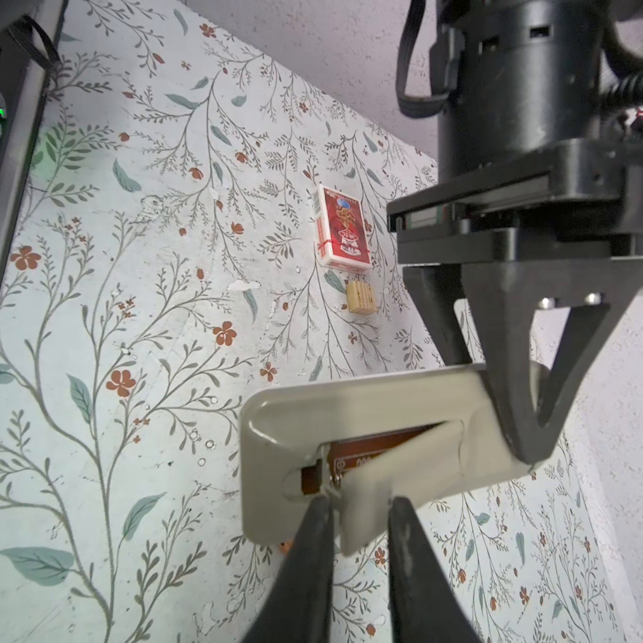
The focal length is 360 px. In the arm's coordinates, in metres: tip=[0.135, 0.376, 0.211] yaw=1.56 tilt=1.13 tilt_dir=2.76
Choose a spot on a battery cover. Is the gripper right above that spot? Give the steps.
Battery cover: at (387, 478)
Spot straight below the gripper: (173, 533)
Error right in the picture ≈ 0.016 m
Error up in the picture ≈ 0.011 m
Picture right, in the arm's axes = (cos(yaw), sin(yaw)) = (cos(1.56), sin(1.56)) = (0.011, 1.000)
Picture up, in the arm's axes = (-sin(yaw), cos(yaw)) = (-1.000, 0.011)
Move = error right × picture right + error up × picture up = 0.016 × (0.011, 1.000) + 0.011 × (-1.000, 0.011) = (-0.011, 0.016) m
New position = tip + move = (0.135, 0.376) + (-0.011, 0.016) = (0.124, 0.392) m
Length of the move = √((-0.011)² + 0.016²) = 0.019 m
Lined up (within 0.02 m)? 0.019 < 0.02, so yes
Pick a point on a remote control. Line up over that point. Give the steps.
Remote control: at (353, 429)
Spot straight below the gripper: (173, 533)
Error right in the picture ≈ 0.004 m
Error up in the picture ≈ 0.024 m
Picture right, in the arm's axes = (cos(yaw), sin(yaw)) = (cos(1.56), sin(1.56)) = (0.011, 1.000)
Picture up, in the arm's axes = (-sin(yaw), cos(yaw)) = (-1.000, 0.011)
Move = error right × picture right + error up × picture up = 0.004 × (0.011, 1.000) + 0.024 × (-1.000, 0.011) = (-0.024, 0.004) m
New position = tip + move = (0.135, 0.376) + (-0.024, 0.004) = (0.111, 0.380) m
Length of the move = √((-0.024)² + 0.004²) = 0.024 m
Lined up before moving (within 0.02 m)? 0.024 ≥ 0.02, so no
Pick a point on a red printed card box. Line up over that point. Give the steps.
Red printed card box: at (342, 231)
Spot straight below the gripper: (173, 533)
Error right in the picture ≈ 0.103 m
Error up in the picture ≈ 0.270 m
Picture right, in the arm's axes = (cos(yaw), sin(yaw)) = (cos(1.56), sin(1.56)) = (0.011, 1.000)
Picture up, in the arm's axes = (-sin(yaw), cos(yaw)) = (-1.000, 0.011)
Move = error right × picture right + error up × picture up = 0.103 × (0.011, 1.000) + 0.270 × (-1.000, 0.011) = (-0.269, 0.106) m
New position = tip + move = (0.135, 0.376) + (-0.269, 0.106) = (-0.134, 0.482) m
Length of the move = √((-0.269)² + 0.106²) = 0.289 m
Lined up before moving (within 0.02 m)? 0.289 ≥ 0.02, so no
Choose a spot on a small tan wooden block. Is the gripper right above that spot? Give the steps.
Small tan wooden block: at (362, 297)
Spot straight below the gripper: (173, 533)
Error right in the picture ≈ 0.138 m
Error up in the picture ≈ 0.207 m
Picture right, in the arm's axes = (cos(yaw), sin(yaw)) = (cos(1.56), sin(1.56)) = (0.011, 1.000)
Picture up, in the arm's axes = (-sin(yaw), cos(yaw)) = (-1.000, 0.011)
Move = error right × picture right + error up × picture up = 0.138 × (0.011, 1.000) + 0.207 × (-1.000, 0.011) = (-0.205, 0.140) m
New position = tip + move = (0.135, 0.376) + (-0.205, 0.140) = (-0.070, 0.516) m
Length of the move = √((-0.205)² + 0.140²) = 0.248 m
Lined up (within 0.02 m)? 0.248 ≥ 0.02, so no
